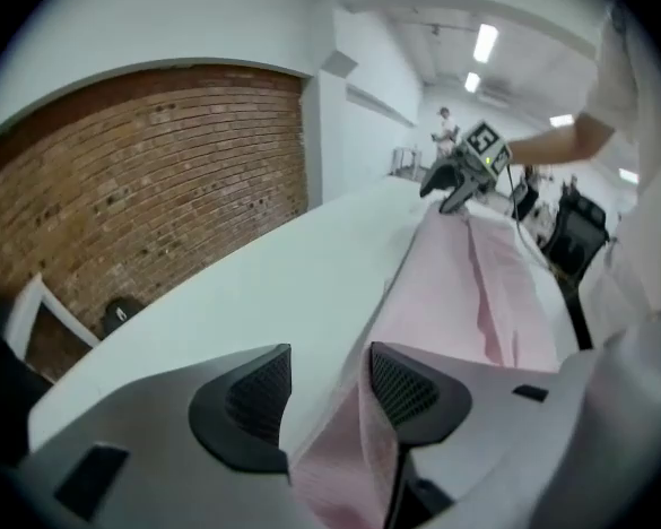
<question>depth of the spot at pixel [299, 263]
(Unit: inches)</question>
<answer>9.5 inches</answer>
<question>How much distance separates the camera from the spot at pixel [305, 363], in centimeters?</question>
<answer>13.9 centimeters</answer>
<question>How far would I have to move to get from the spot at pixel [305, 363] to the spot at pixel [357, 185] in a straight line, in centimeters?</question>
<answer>293.9 centimeters</answer>
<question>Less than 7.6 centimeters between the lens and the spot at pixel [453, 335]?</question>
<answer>No</answer>
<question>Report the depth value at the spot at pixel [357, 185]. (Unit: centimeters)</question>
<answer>267.8 centimeters</answer>
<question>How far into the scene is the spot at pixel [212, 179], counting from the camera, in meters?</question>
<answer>0.891 meters</answer>
